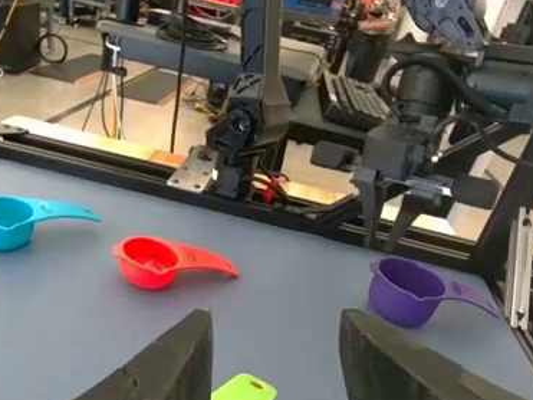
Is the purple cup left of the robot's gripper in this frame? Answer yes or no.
No
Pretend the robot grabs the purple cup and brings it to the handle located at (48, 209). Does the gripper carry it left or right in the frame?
Left
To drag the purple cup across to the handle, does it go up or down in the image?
Up
